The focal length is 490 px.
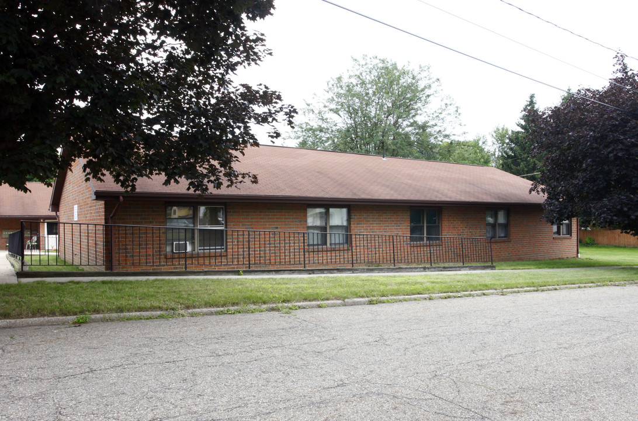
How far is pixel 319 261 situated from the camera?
16281 millimetres

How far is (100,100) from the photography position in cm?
715

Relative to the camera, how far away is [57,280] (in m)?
9.77

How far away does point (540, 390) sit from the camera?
444 centimetres

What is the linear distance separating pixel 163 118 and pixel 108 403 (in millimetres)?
5915

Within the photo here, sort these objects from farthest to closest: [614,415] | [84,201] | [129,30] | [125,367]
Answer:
[84,201] → [129,30] → [125,367] → [614,415]

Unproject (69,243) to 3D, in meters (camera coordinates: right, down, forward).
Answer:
(-9.54, 1.26, 18.78)

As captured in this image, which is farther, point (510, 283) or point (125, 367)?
point (510, 283)

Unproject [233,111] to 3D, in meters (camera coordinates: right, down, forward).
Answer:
(-1.66, -1.94, 9.59)

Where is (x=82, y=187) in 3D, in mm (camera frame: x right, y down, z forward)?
(-7956, -777, 16516)

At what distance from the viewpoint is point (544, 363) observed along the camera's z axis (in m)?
5.30

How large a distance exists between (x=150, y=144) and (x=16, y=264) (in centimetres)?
724

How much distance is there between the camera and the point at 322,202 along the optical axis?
16.2 metres

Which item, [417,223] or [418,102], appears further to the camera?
[418,102]

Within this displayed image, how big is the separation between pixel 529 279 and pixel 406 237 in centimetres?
567

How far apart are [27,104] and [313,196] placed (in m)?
9.89

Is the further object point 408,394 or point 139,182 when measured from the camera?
point 139,182

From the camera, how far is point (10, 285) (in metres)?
8.89

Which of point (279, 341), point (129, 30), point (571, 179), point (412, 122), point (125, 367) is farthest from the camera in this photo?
point (412, 122)

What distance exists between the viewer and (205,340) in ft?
20.3

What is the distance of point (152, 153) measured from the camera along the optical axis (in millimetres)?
9227

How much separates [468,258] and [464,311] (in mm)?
11283

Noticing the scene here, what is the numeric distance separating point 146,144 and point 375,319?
5066mm
